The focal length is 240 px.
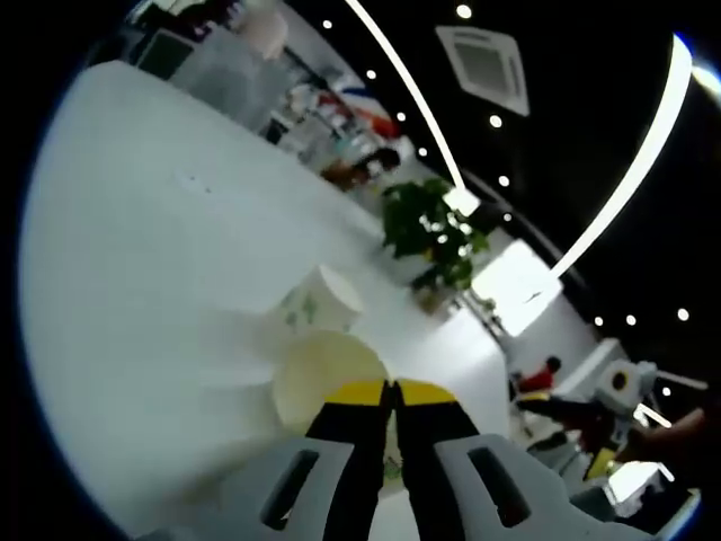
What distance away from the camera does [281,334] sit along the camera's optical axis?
17.4 centimetres

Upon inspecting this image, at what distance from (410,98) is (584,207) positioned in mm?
4139

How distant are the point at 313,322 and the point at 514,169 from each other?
4.42m

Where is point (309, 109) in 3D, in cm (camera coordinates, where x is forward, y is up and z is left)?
(334.9, 297.1, 135.1)

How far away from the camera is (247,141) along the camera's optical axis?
1.881 ft

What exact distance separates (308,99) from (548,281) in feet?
19.72

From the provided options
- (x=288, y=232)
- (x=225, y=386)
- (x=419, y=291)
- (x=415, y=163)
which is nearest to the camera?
(x=225, y=386)

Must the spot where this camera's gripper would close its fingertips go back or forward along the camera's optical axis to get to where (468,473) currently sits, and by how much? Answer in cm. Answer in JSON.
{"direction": "back", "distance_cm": 8.1}

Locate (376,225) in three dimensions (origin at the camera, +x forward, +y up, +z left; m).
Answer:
(1.281, 0.277, 0.045)

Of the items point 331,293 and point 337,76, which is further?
point 337,76

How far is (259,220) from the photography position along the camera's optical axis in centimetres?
33.4

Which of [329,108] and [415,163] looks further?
[415,163]

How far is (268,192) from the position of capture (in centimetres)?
43.8

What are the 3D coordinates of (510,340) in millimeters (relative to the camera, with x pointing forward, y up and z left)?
(4488, -1356, -2676)

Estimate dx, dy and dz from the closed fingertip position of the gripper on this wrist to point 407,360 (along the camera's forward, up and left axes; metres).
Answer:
(0.261, -0.089, -0.040)

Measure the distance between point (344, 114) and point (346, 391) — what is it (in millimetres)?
5299

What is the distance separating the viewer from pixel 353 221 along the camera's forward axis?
2.898 feet

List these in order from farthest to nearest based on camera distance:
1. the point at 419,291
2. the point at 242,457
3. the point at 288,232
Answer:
1. the point at 419,291
2. the point at 288,232
3. the point at 242,457

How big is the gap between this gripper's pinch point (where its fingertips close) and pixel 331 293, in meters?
0.07

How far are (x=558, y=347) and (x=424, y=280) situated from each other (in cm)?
510.0

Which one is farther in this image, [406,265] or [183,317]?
[406,265]

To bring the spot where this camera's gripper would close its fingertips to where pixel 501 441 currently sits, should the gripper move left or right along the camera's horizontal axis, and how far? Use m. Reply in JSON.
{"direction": "right", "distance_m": 0.038}

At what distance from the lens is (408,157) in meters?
5.81

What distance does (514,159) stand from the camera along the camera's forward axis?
10.407 feet

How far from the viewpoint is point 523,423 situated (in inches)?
134.32

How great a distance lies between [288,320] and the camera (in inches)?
6.69

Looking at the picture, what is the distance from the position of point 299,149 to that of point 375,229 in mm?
1623
